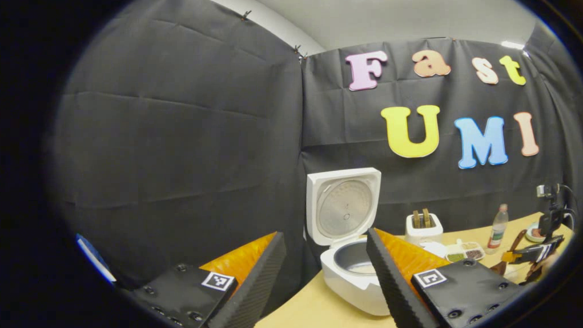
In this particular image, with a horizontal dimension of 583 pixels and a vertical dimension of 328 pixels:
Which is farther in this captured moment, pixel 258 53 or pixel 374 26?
pixel 374 26

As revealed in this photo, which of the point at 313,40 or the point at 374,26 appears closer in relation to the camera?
the point at 374,26

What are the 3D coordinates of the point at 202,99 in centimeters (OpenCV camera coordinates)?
(-41.4, -31.3, 70.7)

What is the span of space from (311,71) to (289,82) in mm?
239

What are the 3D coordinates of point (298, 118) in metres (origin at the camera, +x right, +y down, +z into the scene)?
(0.048, -0.373, 1.283)

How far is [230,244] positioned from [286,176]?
57.5 centimetres

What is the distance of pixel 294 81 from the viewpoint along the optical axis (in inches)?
49.93

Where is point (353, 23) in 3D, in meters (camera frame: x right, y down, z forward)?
(0.821, -2.429, 1.867)

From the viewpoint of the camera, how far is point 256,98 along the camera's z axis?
38.36 inches

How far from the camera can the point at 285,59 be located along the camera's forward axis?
1190mm

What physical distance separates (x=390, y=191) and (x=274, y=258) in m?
0.969

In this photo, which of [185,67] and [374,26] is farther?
[374,26]

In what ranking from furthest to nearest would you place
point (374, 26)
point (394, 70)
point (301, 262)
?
point (374, 26)
point (301, 262)
point (394, 70)

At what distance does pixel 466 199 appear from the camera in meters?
0.633

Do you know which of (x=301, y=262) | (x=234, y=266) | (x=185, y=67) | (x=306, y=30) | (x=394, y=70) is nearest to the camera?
(x=234, y=266)

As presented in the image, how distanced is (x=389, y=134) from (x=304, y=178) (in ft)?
2.166

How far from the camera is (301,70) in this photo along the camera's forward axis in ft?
4.350

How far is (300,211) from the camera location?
119.4 cm

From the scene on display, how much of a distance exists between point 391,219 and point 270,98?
111.4 centimetres

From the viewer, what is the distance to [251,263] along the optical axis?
103 millimetres

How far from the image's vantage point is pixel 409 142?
0.838m

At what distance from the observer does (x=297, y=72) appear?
1.308 meters

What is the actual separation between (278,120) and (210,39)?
711mm
